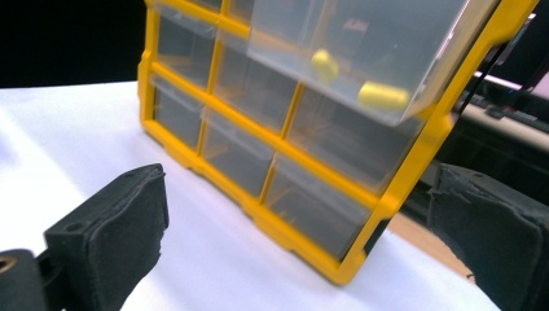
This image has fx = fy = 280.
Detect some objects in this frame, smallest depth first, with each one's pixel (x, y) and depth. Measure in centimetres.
yellow foam earplug: [372, 93], 15.0 cm
yellow foam earplug: [325, 66], 16.2 cm
yellow storage drawer cabinet: [320, 118], 27.8 cm

